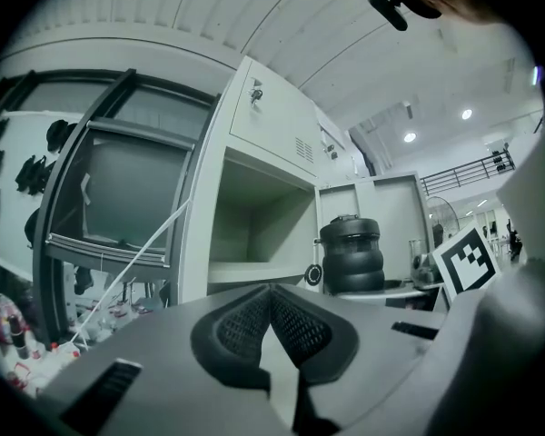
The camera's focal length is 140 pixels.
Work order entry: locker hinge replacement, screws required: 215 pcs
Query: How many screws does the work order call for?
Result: 215 pcs
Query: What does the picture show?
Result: It shows a wide-angle view past a gripper's dark fingers towards a pale locker with an open, empty compartment in a bright indoor space.
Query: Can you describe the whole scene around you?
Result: A two-fingered gripper with dark, textured fingertips points towards a pale metal locker with an open, empty compartment. Beside the locker are a rounded black container and a black-and-white square marker, with a dark-framed glass panel on the left. The room is bright, with a white ceiling, round lights and a railing in the background.
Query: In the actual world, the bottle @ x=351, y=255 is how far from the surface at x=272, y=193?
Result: 0.366 m
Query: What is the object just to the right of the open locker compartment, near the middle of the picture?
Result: It is a rounded, ridged black container with a lid.
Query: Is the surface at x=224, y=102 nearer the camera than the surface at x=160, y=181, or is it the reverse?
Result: the surface at x=224, y=102
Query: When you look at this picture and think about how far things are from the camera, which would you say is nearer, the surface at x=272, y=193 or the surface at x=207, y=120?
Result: the surface at x=272, y=193
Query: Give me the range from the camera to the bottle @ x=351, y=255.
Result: 0.147 m
